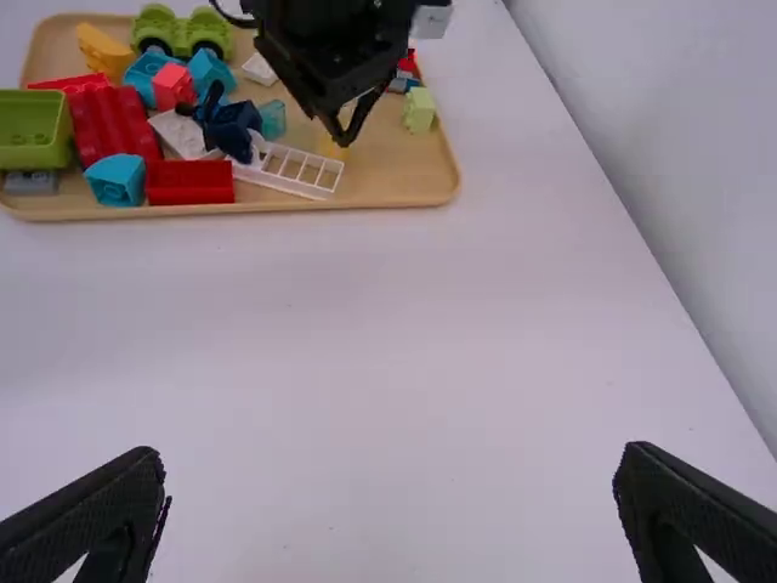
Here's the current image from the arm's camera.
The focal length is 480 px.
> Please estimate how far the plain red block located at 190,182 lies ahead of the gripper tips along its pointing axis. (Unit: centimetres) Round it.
30 centimetres.
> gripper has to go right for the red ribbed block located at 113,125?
Nope.
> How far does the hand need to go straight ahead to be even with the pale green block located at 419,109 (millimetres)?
426 millimetres.
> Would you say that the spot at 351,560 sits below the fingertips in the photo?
Yep.
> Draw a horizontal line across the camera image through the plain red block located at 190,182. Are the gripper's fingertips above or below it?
Below.
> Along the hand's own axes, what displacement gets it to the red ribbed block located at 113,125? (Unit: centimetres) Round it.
23 centimetres to the left, 3 centimetres up, 33 centimetres forward.
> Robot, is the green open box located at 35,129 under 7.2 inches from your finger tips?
Nope.
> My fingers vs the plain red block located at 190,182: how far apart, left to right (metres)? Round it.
0.16 metres to the left.
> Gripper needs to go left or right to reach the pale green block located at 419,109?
Right.
